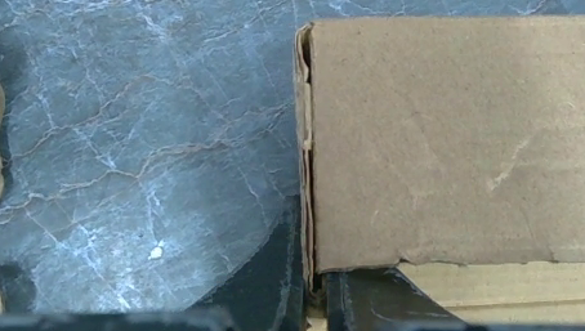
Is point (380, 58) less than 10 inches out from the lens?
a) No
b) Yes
b
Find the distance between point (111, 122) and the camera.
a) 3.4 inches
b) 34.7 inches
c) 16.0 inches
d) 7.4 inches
d
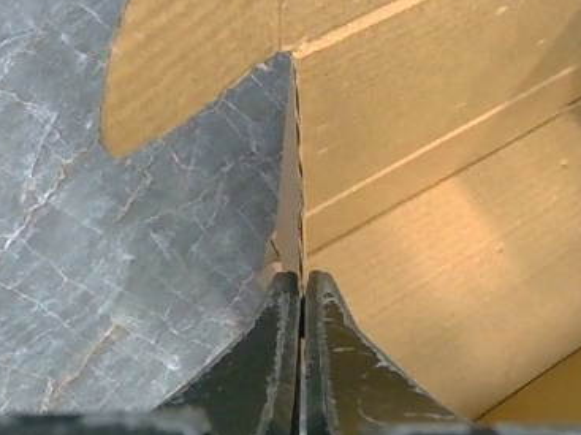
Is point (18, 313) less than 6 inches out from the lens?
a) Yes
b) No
b
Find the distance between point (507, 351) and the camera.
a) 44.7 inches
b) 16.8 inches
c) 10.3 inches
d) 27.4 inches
c
